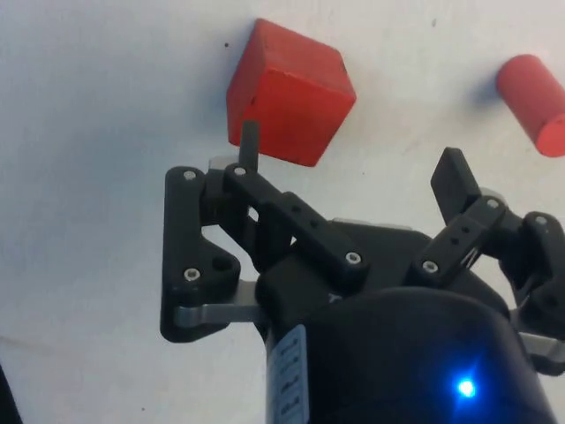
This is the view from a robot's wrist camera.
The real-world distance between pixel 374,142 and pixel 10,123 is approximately 22.1cm.
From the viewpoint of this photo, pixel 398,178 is 37.4cm away.
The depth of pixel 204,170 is 35.1cm.
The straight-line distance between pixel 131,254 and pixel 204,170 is 9.7cm.
